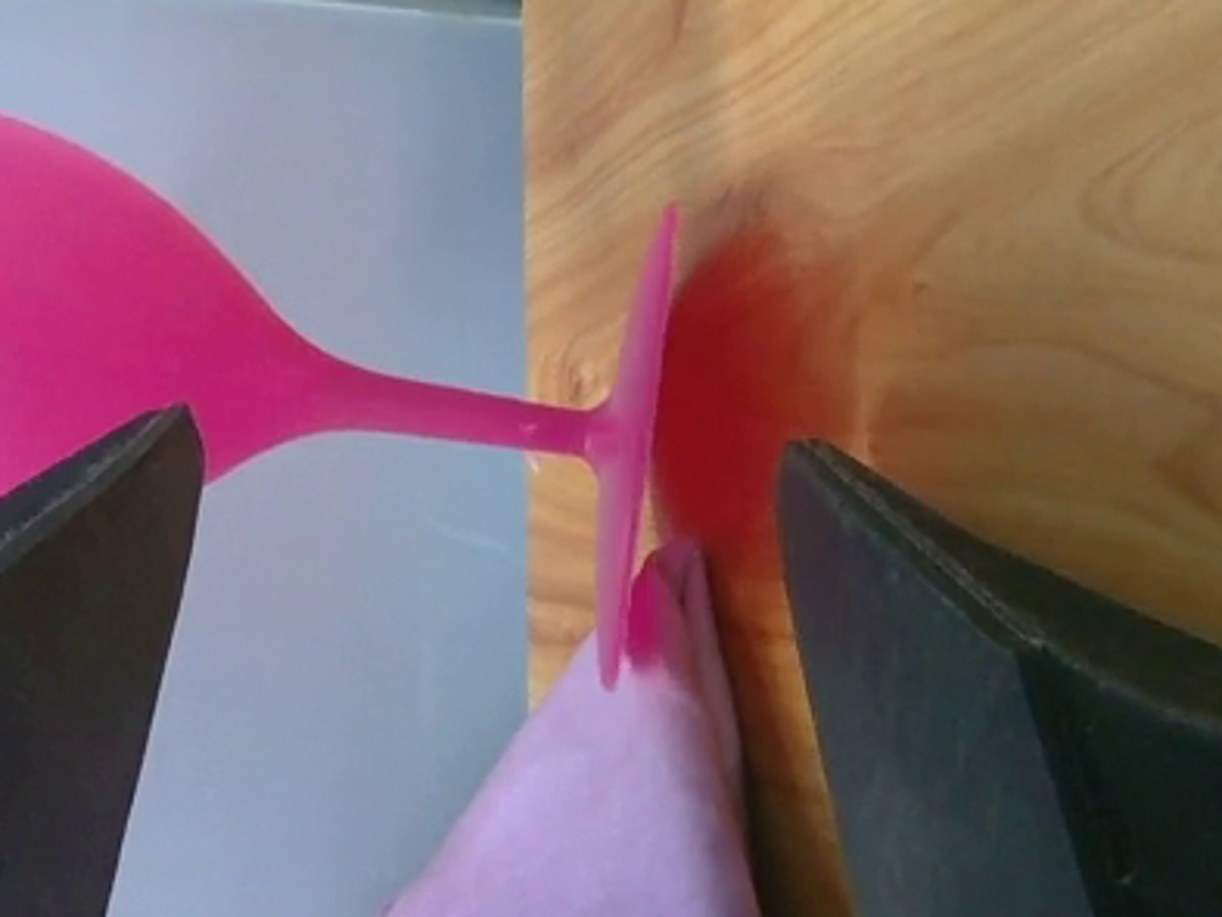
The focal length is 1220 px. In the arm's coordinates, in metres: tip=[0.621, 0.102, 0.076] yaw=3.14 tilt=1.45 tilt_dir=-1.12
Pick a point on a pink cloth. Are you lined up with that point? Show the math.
Pink cloth: at (564, 878)
Where the gripper would land if lowered straight down: (846, 463)
Gap right in the picture ≈ -0.049 m
Gap up in the picture ≈ -0.061 m
Picture right, in the arm's axes = (cos(yaw), sin(yaw)) = (cos(3.14), sin(3.14)) = (-1.000, 0.002)
Picture up, in the arm's axes = (-sin(yaw), cos(yaw)) = (-0.002, -1.000)
Move = gap right × picture right + gap up × picture up = -0.049 × (-1.000, 0.002) + (-0.061) × (-0.002, -1.000) = (0.049, 0.061) m
New position = tip + move = (0.621, 0.102) + (0.049, 0.061) = (0.670, 0.163) m
Length of the move = √(0.049² + 0.061²) = 0.078 m
Lined up (within 0.02 m)? 0.078 ≥ 0.02, so no
